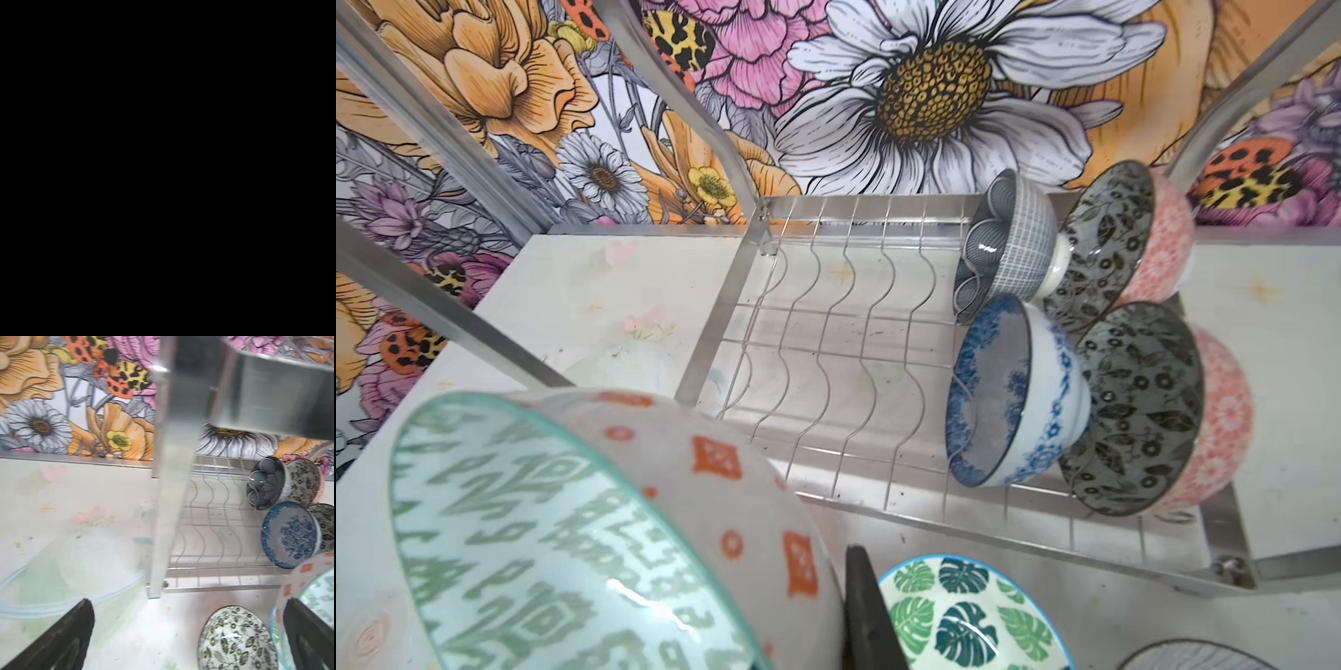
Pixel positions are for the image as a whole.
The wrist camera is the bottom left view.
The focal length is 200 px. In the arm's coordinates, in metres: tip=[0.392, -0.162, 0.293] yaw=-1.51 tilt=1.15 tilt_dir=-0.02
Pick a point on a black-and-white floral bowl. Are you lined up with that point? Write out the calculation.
Black-and-white floral bowl: at (239, 647)
Spot straight below the gripper: (155, 652)
Error right in the image: about 0.136 m
Error up in the image: about 0.006 m
Image right, in the arm's axes = (cos(yaw), sin(yaw)) = (cos(-1.51), sin(-1.51)) = (0.061, -0.998)
Image up, in the arm's axes = (-sin(yaw), cos(yaw)) = (0.998, 0.061)
Move = error right * image right + error up * image up = 0.136 * (0.061, -0.998) + 0.006 * (0.998, 0.061) = (0.014, -0.135) m
Goal = tip + move = (0.392, -0.162) + (0.014, -0.135) = (0.406, -0.297) m
Length of the move = sqrt(0.014^2 + (-0.135)^2) = 0.136 m
Lined up (within 0.02 m)? 0.136 >= 0.02, so no
